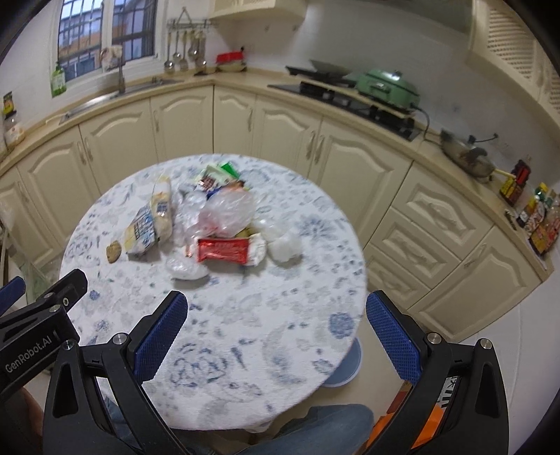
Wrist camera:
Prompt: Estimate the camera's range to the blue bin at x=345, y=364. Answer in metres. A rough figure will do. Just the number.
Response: 0.68

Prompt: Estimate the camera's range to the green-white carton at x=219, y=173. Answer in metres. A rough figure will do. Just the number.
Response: 0.39

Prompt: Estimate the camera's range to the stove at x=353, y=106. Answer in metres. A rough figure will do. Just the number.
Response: 0.83

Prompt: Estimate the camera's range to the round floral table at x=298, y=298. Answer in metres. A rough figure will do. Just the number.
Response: 0.29

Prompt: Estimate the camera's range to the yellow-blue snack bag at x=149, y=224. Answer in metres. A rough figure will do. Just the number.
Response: 0.29

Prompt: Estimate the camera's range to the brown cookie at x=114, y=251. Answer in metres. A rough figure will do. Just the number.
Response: 0.28

